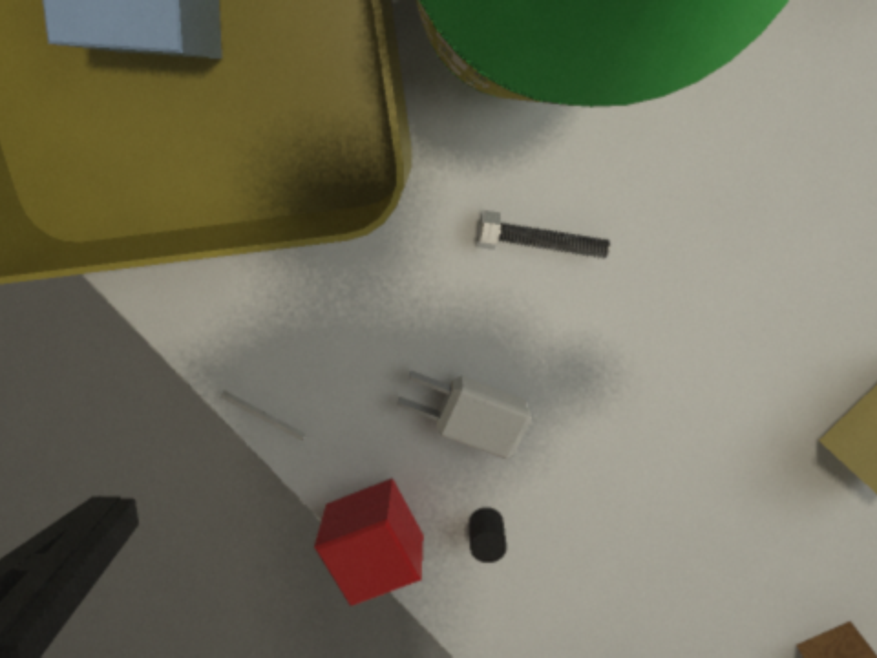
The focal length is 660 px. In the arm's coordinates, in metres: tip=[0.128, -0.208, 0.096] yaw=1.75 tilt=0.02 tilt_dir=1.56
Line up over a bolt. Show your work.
Bolt: at (538, 238)
Spot straight below the gripper: (470, 241)
Offset right in the picture: about 0.025 m
Offset up in the picture: about 0.004 m
Picture right, in the arm's axes = (cos(yaw), sin(yaw)) = (cos(1.75), sin(1.75)) = (-0.178, 0.984)
Picture up, in the arm's axes = (-sin(yaw), cos(yaw)) = (-0.984, -0.178)
Move = offset right * picture right + offset up * picture up = 0.025 * (-0.178, 0.984) + 0.004 * (-0.984, -0.178) = (-0.008, 0.024) m
New position = tip + move = (0.128, -0.208) + (-0.008, 0.024) = (0.120, -0.184) m
Distance to move = sqrt((-0.008)^2 + 0.024^2) = 0.025 m
Lined up to begin with (within 0.02 m)? 0.025 >= 0.02, so no
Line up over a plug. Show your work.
Plug: at (475, 413)
Spot straight below the gripper: (470, 241)
Offset right in the picture: about 0.004 m
Offset up in the picture: about -0.067 m
Picture right, in the arm's axes = (cos(yaw), sin(yaw)) = (cos(1.75), sin(1.75)) = (-0.178, 0.984)
Picture up, in the arm's axes = (-sin(yaw), cos(yaw)) = (-0.984, -0.178)
Move = offset right * picture right + offset up * picture up = 0.004 * (-0.178, 0.984) + (-0.067) * (-0.984, -0.178) = (0.065, 0.016) m
New position = tip + move = (0.128, -0.208) + (0.065, 0.016) = (0.193, -0.192) m
Distance to move = sqrt(0.065^2 + 0.016^2) = 0.067 m
Lined up to begin with (within 0.02 m)? 0.067 >= 0.02, so no
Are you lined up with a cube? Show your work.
Cube: at (369, 541)
Spot straight below the gripper: (470, 241)
Offset right in the picture: about -0.037 m
Offset up in the picture: about -0.115 m
Picture right, in the arm's axes = (cos(yaw), sin(yaw)) = (cos(1.75), sin(1.75)) = (-0.178, 0.984)
Picture up, in the arm's axes = (-sin(yaw), cos(yaw)) = (-0.984, -0.178)
Move = offset right * picture right + offset up * picture up = -0.037 * (-0.178, 0.984) + (-0.115) * (-0.984, -0.178) = (0.120, -0.016) m
New position = tip + move = (0.128, -0.208) + (0.120, -0.016) = (0.248, -0.224) m
Distance to move = sqrt(0.120^2 + (-0.016)^2) = 0.121 m
Lined up (within 0.02 m)? 0.121 >= 0.02, so no
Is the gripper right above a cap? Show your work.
Cap: at (486, 534)
Spot straight below the gripper: (470, 241)
Offset right in the picture: about 0.010 m
Offset up in the picture: about -0.122 m
Picture right, in the arm's axes = (cos(yaw), sin(yaw)) = (cos(1.75), sin(1.75)) = (-0.178, 0.984)
Picture up, in the arm's axes = (-sin(yaw), cos(yaw)) = (-0.984, -0.178)
Move = offset right * picture right + offset up * picture up = 0.010 * (-0.178, 0.984) + (-0.122) * (-0.984, -0.178) = (0.118, 0.032) m
New position = tip + move = (0.128, -0.208) + (0.118, 0.032) = (0.246, -0.176) m
Distance to move = sqrt(0.118^2 + 0.032^2) = 0.122 m
Lined up (within 0.02 m)? 0.122 >= 0.02, so no
